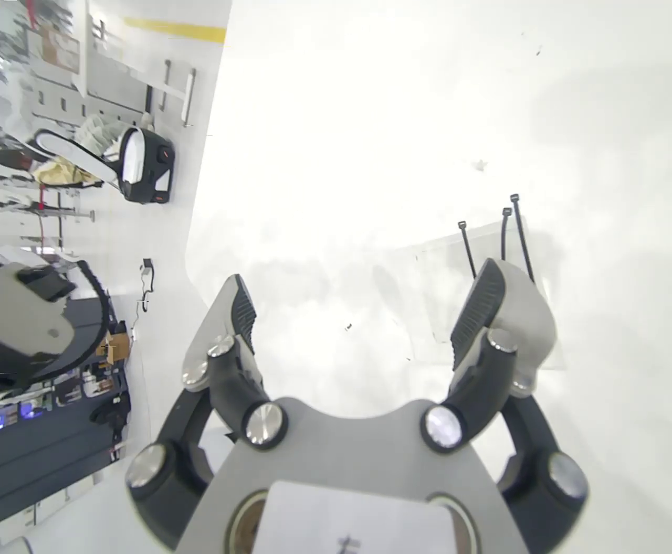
<question>Report the depth value at the spot at (262,299).
A. 0.178 metres
B. 0.377 metres
C. 0.084 metres</question>
<answer>B</answer>
<question>Distance of the spot at (493,246) from the lens?
A. 0.040 metres
B. 0.185 metres
C. 0.086 metres</question>
<answer>B</answer>
<question>Tell me how much more distant the spot at (291,99) is than the spot at (412,372).
A. 0.057 metres
B. 0.099 metres
C. 0.033 metres
D. 0.019 metres</question>
<answer>B</answer>
<question>Out of the spot at (248,105) and the spot at (445,235), which one is the farther away?
A. the spot at (445,235)
B. the spot at (248,105)</question>
<answer>B</answer>
<question>Give the depth of the spot at (607,207) relative to the camera.
A. 0.148 metres
B. 0.090 metres
C. 0.054 metres
D. 0.245 metres</question>
<answer>A</answer>
<question>How far are the spot at (291,99) and the spot at (445,235) from each other?
A. 0.537 metres
B. 0.290 metres</question>
<answer>B</answer>
<question>How far is the spot at (493,246) away from the spot at (262,299)?
A. 0.154 metres
B. 0.071 metres
C. 0.333 metres</question>
<answer>C</answer>
